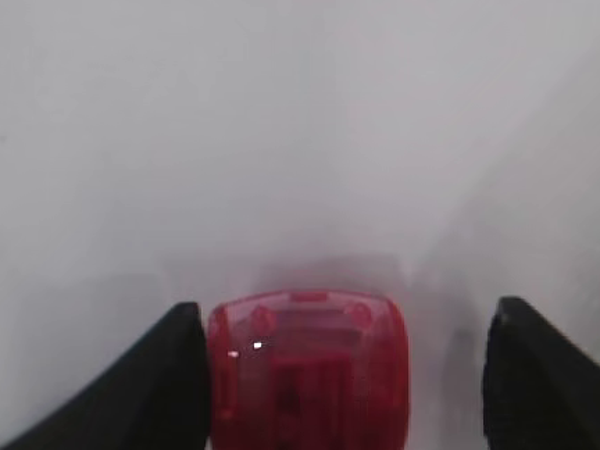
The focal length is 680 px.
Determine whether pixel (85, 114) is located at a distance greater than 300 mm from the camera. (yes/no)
no
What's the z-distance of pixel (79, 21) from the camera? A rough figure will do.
around 134 mm
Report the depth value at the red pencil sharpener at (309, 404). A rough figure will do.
around 124 mm
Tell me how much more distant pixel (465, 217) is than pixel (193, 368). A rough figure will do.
around 37 mm
